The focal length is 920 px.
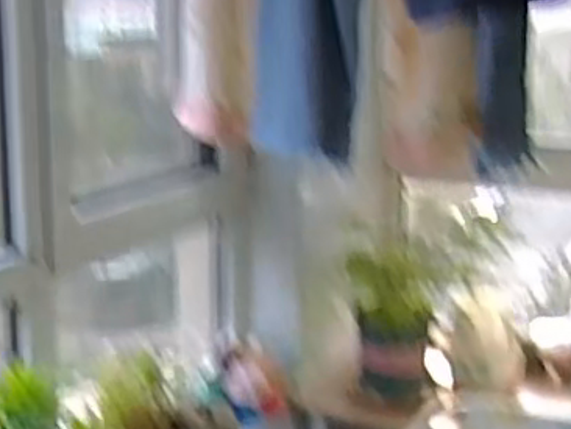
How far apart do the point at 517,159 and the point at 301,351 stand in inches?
37.22

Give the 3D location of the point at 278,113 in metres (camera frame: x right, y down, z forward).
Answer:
(-0.010, -0.136, 1.223)

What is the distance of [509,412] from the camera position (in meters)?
1.544

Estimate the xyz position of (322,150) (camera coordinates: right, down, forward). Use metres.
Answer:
(0.048, -0.087, 1.238)

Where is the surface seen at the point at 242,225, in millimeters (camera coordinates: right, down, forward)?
(-91, 22, 1910)

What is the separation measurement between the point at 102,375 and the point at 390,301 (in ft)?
1.878

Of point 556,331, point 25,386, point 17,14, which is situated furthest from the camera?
point 556,331

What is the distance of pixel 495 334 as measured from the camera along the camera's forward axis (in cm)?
193.6

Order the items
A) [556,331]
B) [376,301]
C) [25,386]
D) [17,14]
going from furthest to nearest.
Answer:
1. [556,331]
2. [376,301]
3. [17,14]
4. [25,386]

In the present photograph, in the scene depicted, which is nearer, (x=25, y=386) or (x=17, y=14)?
(x=25, y=386)

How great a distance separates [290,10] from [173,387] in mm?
711

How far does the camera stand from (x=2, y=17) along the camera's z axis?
127.8 centimetres

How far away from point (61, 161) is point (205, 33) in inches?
19.75

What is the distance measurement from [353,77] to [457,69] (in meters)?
0.217

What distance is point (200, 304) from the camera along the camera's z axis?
1.943 metres

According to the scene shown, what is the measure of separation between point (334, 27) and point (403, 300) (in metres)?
0.720

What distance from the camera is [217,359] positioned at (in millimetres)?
1864

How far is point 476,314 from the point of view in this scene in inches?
76.78

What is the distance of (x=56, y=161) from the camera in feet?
4.502

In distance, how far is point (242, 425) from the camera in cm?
186.7

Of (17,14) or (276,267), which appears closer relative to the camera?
(17,14)

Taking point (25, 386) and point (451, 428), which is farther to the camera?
point (451, 428)

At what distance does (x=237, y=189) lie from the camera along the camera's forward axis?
1.881 m
